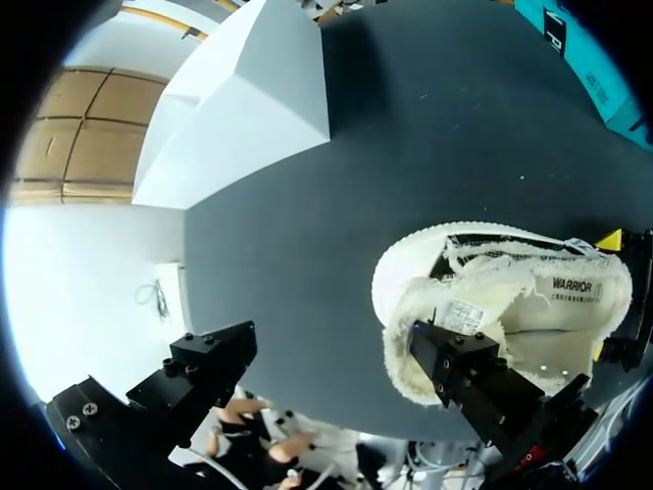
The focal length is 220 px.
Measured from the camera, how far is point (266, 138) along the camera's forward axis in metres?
0.198

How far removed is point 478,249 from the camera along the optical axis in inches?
4.43

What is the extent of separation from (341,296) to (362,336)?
0.155 ft

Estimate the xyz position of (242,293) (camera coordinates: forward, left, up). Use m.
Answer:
(0.294, 0.139, -0.060)

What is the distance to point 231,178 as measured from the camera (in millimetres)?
285

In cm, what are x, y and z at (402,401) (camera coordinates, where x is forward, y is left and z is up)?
(18.6, -7.2, -16.2)

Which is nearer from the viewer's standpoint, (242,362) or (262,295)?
(242,362)

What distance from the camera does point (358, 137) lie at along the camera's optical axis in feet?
0.676

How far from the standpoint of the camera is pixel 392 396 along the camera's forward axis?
19.2 centimetres

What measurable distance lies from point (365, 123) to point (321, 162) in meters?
0.067

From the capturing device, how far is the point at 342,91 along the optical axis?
21.3 cm

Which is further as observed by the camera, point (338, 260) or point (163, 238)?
point (163, 238)

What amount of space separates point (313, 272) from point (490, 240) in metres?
0.175

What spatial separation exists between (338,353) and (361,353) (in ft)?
0.093

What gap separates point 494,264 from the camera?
9.5 cm

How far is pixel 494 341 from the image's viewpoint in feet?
0.213

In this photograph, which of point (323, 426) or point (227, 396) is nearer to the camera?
point (227, 396)
